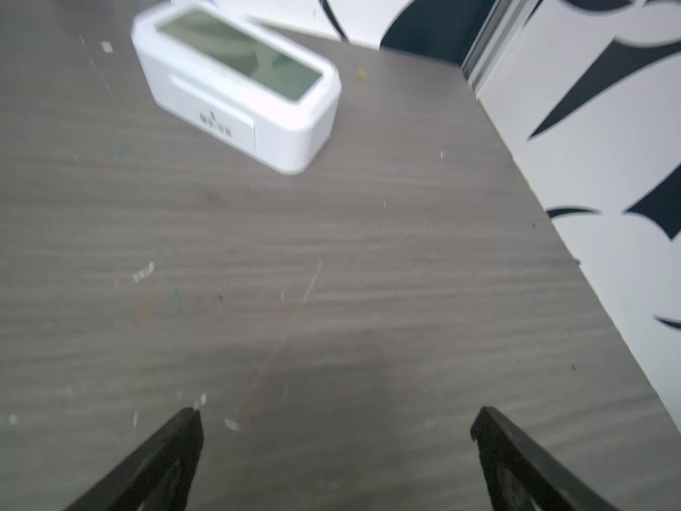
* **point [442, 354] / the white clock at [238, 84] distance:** 207 mm.
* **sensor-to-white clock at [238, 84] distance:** 187 mm.
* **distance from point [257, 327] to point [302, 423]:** 51 mm.
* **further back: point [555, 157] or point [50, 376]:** Point [555, 157].
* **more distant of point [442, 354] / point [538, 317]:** Point [538, 317].
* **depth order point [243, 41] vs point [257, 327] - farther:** Point [243, 41].
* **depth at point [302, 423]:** 138 mm.
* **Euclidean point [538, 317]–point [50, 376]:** 286 mm.
